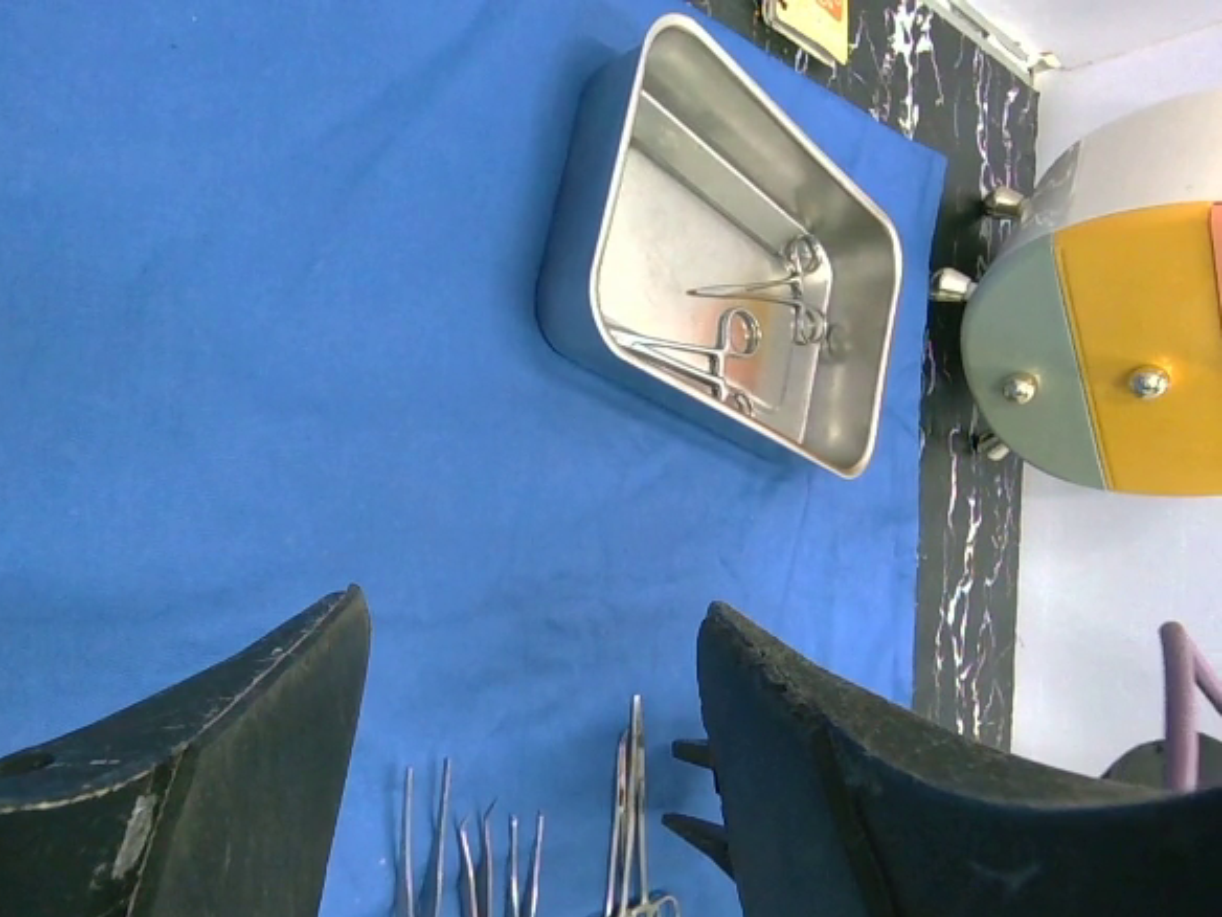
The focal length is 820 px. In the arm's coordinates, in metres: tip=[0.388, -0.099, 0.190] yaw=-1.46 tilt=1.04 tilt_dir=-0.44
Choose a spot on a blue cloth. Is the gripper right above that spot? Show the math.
Blue cloth: pixel (220, 367)
Spot straight below the gripper: (198, 543)
Gap right in the image ≈ 0.009 m
Gap up in the image ≈ 0.059 m
Image right, in the arm's axes = (cos(yaw), sin(yaw)) = (cos(-1.46), sin(-1.46)) = (0.111, -0.994)
Image up, in the arm's axes = (-sin(yaw), cos(yaw)) = (0.994, 0.111)
Move = gap right × image right + gap up × image up = 0.009 × (0.111, -0.994) + 0.059 × (0.994, 0.111) = (0.060, -0.002) m
New position = tip + move = (0.388, -0.099) + (0.060, -0.002) = (0.448, -0.101) m
Length of the move = √(0.060² + (-0.002)²) = 0.060 m
Lined up (within 0.02 m)? 0.060 ≥ 0.02, so no
